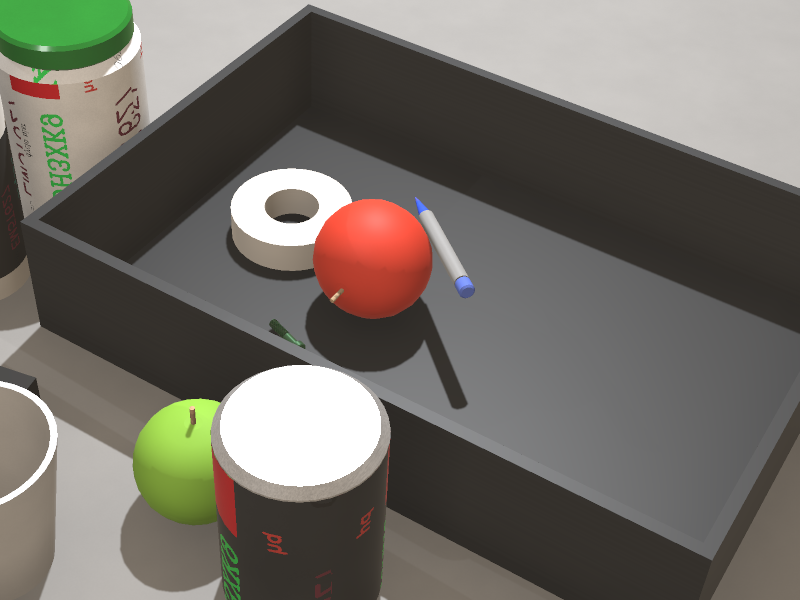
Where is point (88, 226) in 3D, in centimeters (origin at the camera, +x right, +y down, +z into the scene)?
(-16.9, -4.0, 73.4)

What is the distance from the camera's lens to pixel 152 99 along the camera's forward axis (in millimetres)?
903

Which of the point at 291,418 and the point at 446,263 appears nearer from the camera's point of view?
the point at 291,418

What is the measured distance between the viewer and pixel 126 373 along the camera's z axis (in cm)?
72.0

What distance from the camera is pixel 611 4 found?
1.017 metres

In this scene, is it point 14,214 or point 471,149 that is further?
point 471,149

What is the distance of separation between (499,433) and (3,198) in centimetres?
29.1

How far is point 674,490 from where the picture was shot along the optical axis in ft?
2.214

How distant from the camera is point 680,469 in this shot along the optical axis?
685 millimetres

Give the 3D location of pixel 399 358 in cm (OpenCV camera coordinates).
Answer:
(0.0, 3.2, 73.3)

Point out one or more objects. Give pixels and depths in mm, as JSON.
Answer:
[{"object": "can", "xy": [301, 486], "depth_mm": 531}]

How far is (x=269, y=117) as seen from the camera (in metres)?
0.858

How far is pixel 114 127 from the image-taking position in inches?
29.09

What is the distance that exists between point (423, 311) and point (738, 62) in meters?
0.355

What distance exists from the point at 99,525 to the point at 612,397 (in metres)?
0.273

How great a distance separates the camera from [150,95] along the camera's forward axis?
906mm

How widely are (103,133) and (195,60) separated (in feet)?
0.710

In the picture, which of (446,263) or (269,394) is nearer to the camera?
(269,394)
